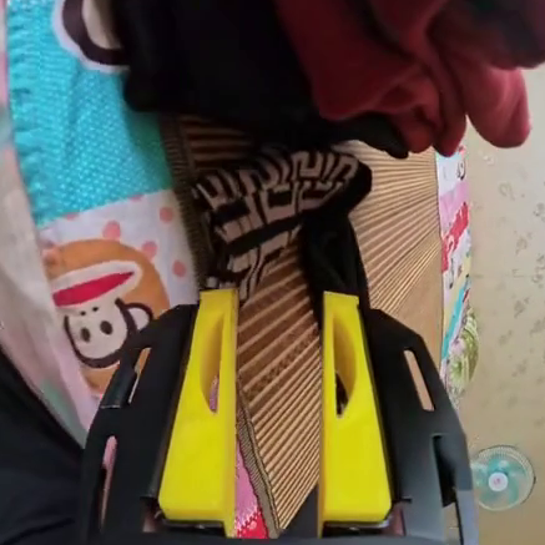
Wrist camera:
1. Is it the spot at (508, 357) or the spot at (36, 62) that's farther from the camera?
The spot at (508, 357) is further away.
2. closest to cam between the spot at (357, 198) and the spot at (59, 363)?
That's the spot at (59, 363).
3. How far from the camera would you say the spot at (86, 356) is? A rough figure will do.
193 mm from the camera.
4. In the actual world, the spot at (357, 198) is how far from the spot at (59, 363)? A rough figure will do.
About 279 mm.
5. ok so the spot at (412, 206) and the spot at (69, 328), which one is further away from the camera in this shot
It would be the spot at (412, 206).
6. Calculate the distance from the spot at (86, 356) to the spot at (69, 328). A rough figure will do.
It comes to 20 mm.
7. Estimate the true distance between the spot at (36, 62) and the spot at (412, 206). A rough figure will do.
Estimated: 740 mm.
